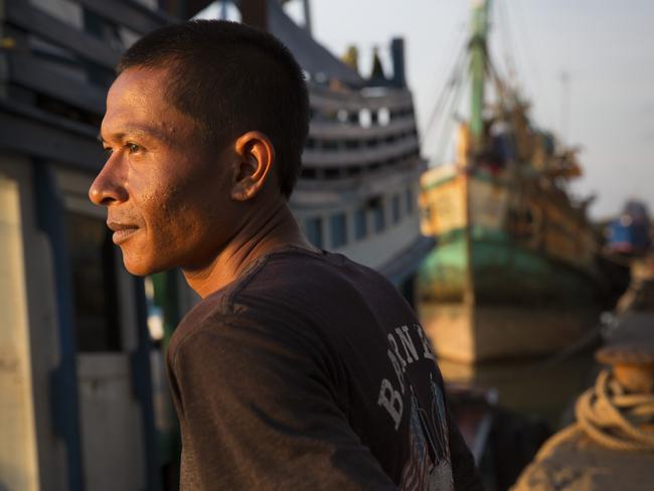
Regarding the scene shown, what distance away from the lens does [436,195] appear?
23.1 meters

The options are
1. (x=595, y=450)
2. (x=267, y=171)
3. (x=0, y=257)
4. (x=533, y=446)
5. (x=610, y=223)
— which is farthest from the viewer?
(x=610, y=223)

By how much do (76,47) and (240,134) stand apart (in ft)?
10.8

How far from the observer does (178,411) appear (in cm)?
100

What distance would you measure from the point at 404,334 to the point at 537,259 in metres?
22.9

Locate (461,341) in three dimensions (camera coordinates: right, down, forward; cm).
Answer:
(402, 287, 2353)

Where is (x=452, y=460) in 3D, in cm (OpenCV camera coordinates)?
(25, 42, 155)

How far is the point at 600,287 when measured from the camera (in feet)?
85.9

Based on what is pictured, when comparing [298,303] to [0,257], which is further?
[0,257]

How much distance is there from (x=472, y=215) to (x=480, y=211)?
0.95 ft

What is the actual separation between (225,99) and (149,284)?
8671mm

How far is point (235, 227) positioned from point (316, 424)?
0.38 meters

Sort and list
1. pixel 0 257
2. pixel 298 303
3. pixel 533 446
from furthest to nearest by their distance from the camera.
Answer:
pixel 533 446
pixel 0 257
pixel 298 303

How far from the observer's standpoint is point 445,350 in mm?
24359

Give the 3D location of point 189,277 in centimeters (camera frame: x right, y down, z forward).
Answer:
(-22, 5, 124)

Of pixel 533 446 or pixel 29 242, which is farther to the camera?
pixel 533 446

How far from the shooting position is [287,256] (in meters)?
1.13

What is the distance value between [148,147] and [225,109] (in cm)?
13

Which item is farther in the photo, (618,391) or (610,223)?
(610,223)

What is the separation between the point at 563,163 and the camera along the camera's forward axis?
26.5m

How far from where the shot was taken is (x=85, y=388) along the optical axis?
4160mm

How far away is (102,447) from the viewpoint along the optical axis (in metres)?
4.27

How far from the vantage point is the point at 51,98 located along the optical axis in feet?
13.3
